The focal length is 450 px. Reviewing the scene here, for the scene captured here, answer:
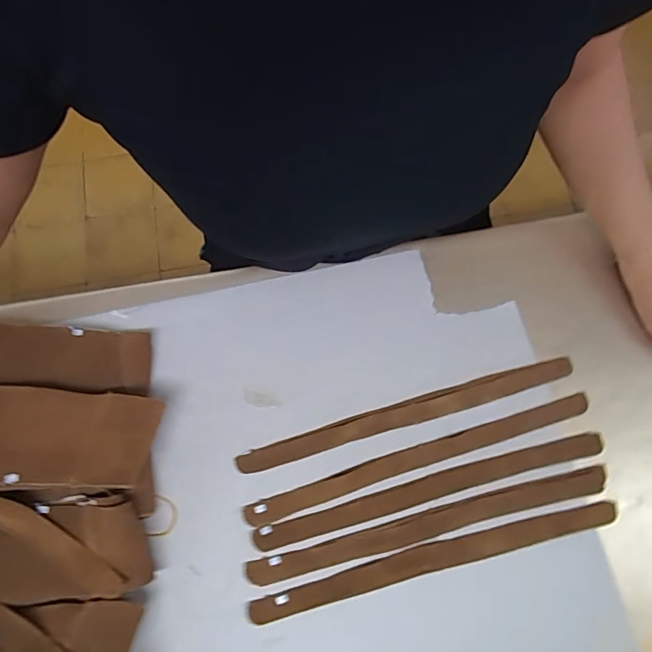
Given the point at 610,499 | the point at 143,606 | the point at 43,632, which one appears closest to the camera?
the point at 43,632

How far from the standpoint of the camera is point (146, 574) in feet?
1.204

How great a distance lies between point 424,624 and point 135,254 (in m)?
1.156

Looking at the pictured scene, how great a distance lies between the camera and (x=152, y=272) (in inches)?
48.40

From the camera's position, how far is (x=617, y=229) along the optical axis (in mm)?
426

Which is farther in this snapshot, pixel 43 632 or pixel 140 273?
pixel 140 273

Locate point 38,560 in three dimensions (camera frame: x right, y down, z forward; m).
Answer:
(-0.221, 0.181, 0.349)

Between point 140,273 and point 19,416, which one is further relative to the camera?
point 140,273

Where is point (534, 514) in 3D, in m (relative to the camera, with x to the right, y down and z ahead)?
(0.184, 0.167, 0.400)

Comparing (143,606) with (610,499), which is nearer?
(143,606)

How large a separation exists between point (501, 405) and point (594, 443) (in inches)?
3.46

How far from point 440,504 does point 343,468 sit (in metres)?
0.089

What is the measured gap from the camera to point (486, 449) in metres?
0.415

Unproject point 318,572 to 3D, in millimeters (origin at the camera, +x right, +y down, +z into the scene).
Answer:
(-6, 206, 380)

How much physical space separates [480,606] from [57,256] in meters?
1.303

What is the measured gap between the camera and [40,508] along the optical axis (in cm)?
36.5

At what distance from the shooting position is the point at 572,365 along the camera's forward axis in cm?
43.8

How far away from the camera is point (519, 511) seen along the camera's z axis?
0.400 m

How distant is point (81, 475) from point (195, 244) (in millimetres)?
927

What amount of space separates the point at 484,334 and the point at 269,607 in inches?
12.10

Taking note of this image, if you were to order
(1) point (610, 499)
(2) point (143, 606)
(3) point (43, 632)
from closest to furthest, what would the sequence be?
(3) point (43, 632) → (2) point (143, 606) → (1) point (610, 499)

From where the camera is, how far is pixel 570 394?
0.429 metres

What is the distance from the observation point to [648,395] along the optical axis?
1.395 feet
